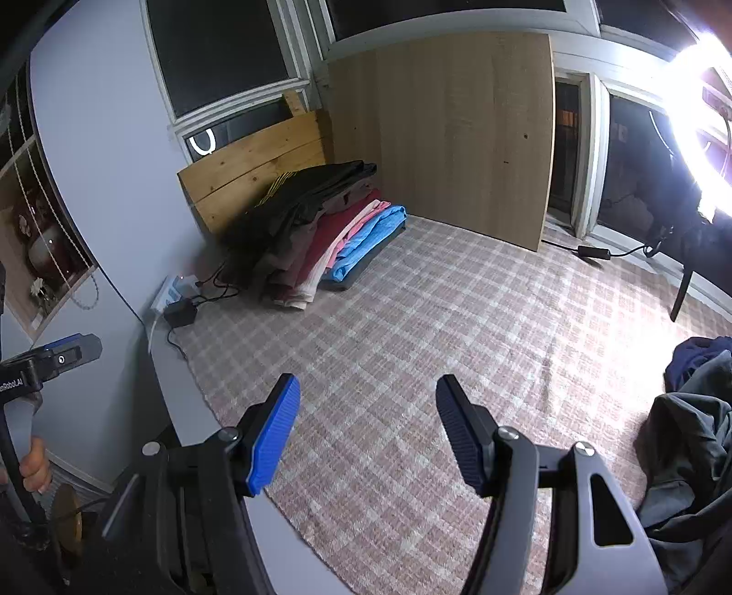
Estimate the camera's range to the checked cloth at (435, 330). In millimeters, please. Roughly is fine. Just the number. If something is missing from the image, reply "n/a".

377

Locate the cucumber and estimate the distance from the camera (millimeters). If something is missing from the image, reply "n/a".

n/a

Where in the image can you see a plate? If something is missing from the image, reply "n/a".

n/a

